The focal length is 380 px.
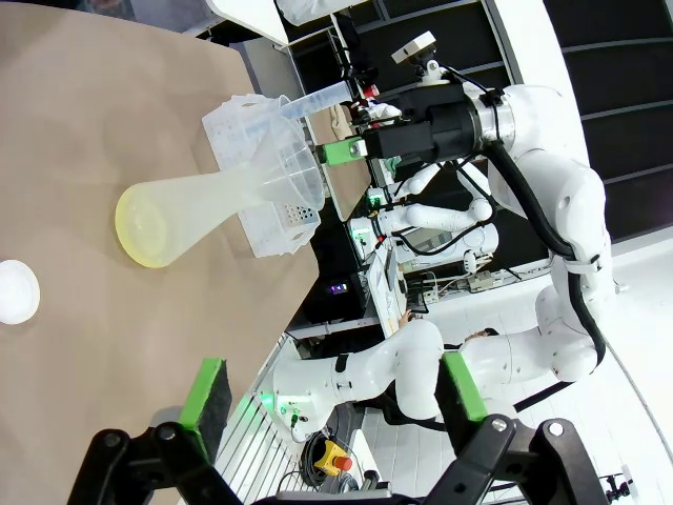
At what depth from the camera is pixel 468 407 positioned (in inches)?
4.39

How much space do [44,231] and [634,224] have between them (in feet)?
17.335

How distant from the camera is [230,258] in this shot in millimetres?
591

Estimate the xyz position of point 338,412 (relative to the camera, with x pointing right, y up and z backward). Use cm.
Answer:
(0.8, -46.4, -108.8)

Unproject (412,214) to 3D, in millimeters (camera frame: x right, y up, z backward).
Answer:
(366, 214, -1770)

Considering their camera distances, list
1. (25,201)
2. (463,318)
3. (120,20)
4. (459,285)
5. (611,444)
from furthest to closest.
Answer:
1. (459,285)
2. (463,318)
3. (611,444)
4. (120,20)
5. (25,201)

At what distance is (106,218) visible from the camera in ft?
1.200

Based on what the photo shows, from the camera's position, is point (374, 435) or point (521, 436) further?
point (374, 435)

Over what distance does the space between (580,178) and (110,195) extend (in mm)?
536

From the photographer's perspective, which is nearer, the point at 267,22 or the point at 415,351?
the point at 415,351

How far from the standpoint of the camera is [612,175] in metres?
3.591

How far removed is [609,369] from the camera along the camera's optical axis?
8.229 ft

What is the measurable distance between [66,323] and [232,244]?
343 mm

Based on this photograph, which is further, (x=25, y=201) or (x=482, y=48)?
(x=482, y=48)

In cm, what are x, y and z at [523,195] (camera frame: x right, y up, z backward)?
(20.8, 7.1, -38.3)

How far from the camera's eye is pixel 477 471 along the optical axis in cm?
8.1

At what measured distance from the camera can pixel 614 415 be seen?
2.102 metres

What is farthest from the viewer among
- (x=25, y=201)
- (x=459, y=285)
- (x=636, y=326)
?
(x=459, y=285)

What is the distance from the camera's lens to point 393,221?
6.053ft

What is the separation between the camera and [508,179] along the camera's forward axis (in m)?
0.388

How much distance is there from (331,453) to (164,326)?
0.676m

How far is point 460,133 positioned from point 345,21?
4.271 m

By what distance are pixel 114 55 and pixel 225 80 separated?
13.03 inches
